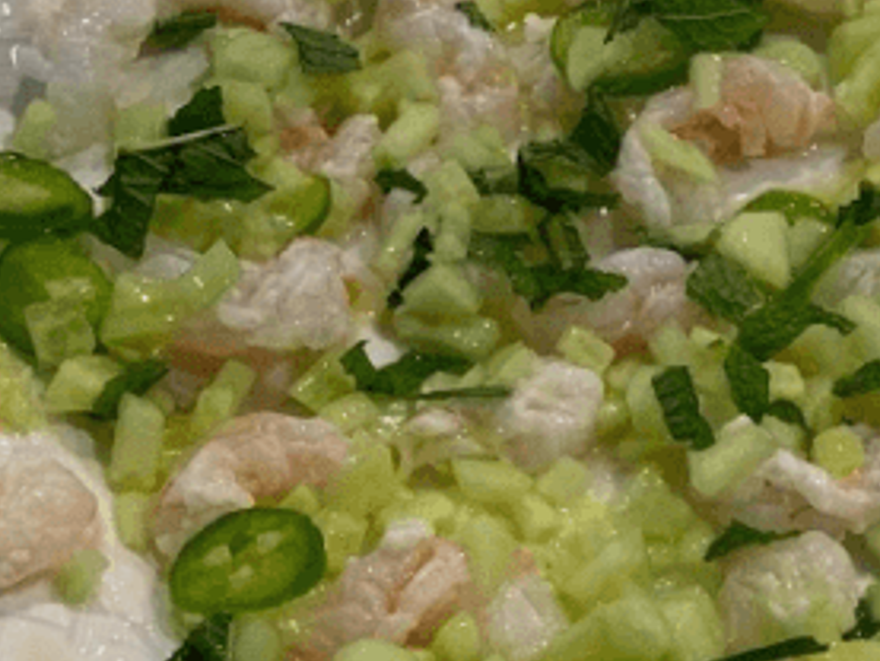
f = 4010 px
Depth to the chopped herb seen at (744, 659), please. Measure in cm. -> approx. 66.9cm
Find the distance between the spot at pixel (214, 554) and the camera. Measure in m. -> approx. 0.687m
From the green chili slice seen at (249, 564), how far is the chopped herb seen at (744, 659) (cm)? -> approx. 8.8cm
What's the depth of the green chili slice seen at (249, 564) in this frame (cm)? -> approx. 68.6cm
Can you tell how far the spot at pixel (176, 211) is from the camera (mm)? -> approx. 754mm
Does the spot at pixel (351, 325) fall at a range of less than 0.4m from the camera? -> nope
